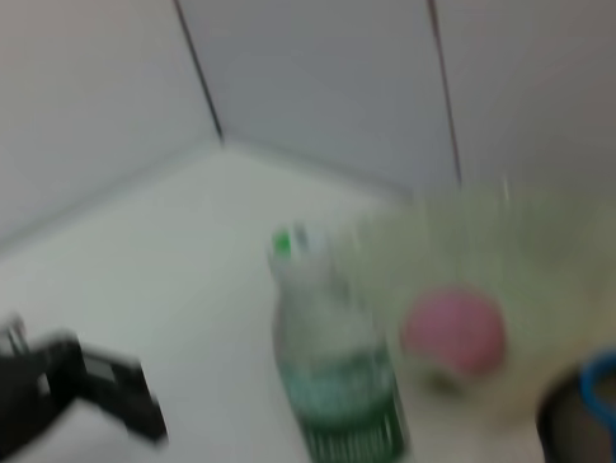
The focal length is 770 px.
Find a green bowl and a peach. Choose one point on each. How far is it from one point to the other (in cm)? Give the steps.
Green bowl: at (513, 248), depth ≈ 57.2 cm
Peach: at (451, 327), depth ≈ 47.8 cm
Difference across the image ≈ 8.9 cm
Depth difference = 57.2 - 47.8 = 9.4 cm
Straight-line distance = √(difference across the image² + depth difference²) = √(8.9² + 9.4²) = 12.9 cm
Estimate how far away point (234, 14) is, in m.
0.797
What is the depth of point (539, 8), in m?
0.488
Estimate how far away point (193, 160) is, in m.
0.916
